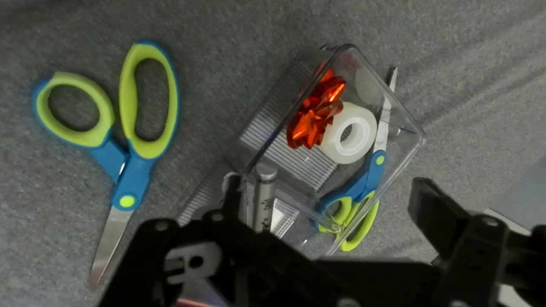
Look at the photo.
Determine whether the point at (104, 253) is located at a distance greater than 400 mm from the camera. Nope
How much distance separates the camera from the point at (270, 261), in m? Approx. 0.085 m
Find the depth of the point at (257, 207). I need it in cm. Approx. 21.9 cm
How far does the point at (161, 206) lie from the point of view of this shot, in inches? Approx. 10.1 in
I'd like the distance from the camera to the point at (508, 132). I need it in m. Approx. 0.426 m
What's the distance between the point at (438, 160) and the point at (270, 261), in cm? Approx. 36.4 cm
